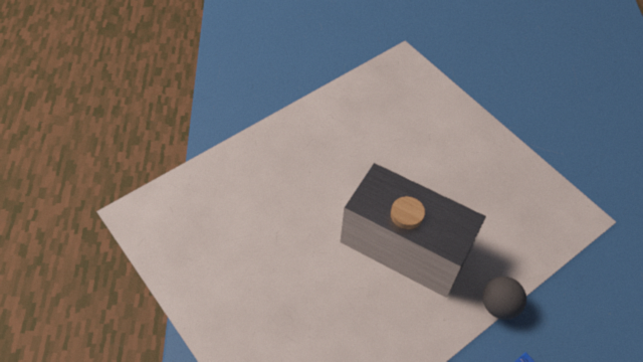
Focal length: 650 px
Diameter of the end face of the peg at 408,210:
0.029 m
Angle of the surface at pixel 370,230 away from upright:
0°
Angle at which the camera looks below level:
56°
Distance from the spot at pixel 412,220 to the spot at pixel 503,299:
0.103 m
